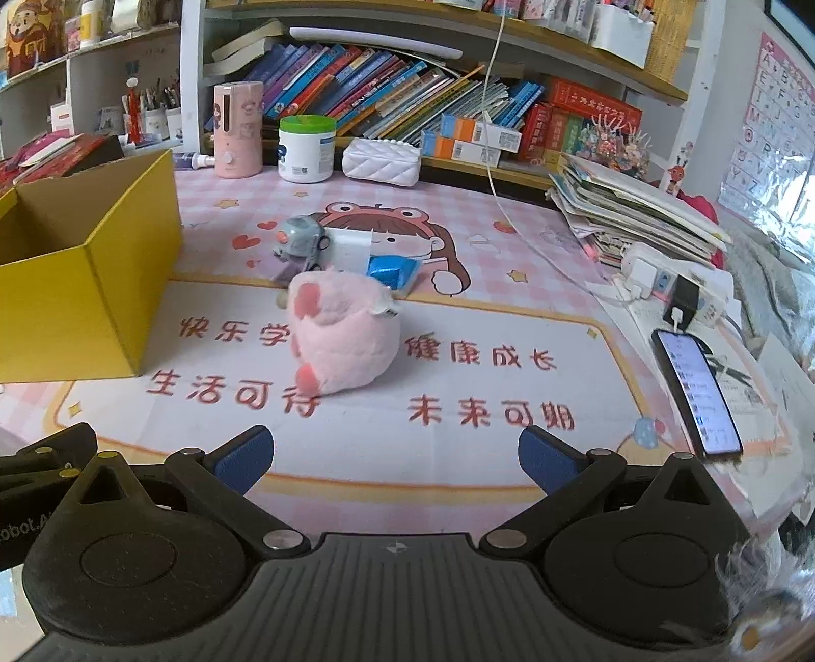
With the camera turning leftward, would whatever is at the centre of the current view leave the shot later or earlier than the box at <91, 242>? earlier
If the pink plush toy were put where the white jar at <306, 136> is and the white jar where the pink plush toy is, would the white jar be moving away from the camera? no
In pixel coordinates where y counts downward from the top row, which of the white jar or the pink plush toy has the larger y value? the pink plush toy
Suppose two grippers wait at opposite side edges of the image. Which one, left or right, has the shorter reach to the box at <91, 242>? left
